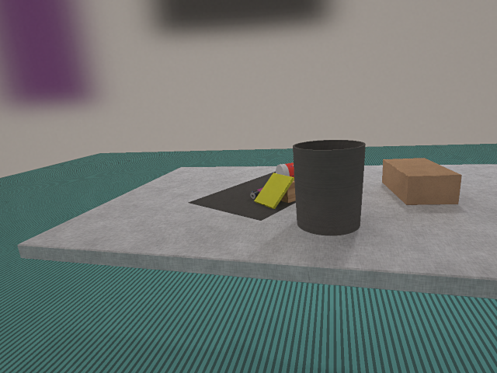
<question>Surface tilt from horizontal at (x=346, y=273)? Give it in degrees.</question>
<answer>90</answer>
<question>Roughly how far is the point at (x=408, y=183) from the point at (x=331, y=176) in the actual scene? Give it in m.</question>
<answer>0.23</answer>
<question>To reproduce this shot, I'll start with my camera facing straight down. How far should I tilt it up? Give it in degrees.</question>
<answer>75</answer>
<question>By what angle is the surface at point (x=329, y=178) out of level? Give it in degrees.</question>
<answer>88</answer>
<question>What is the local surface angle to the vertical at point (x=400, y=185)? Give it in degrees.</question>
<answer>0</answer>
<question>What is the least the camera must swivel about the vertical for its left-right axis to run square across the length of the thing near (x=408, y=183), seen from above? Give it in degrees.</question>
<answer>9</answer>
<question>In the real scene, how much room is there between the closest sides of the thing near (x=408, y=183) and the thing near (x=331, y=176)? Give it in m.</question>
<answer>0.13</answer>
